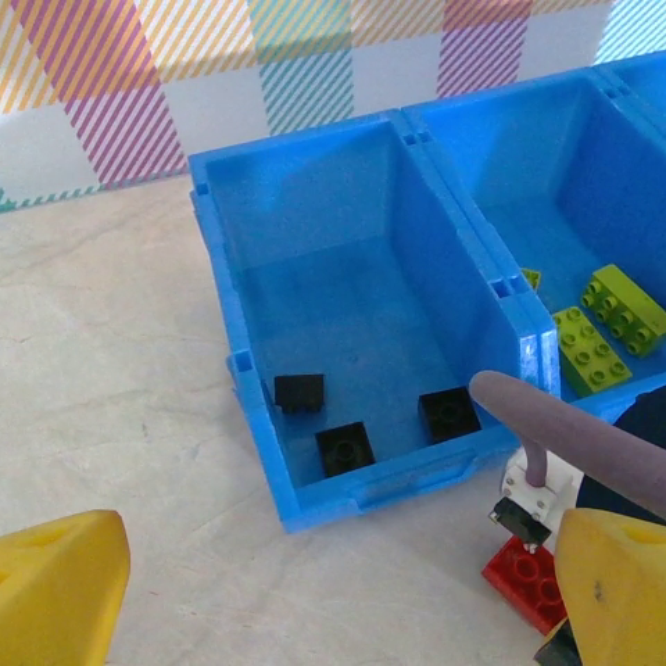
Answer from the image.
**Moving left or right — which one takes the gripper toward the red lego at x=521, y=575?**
right

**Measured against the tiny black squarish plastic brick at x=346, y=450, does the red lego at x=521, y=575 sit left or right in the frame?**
right

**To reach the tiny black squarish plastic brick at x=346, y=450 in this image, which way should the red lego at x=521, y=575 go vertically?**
up

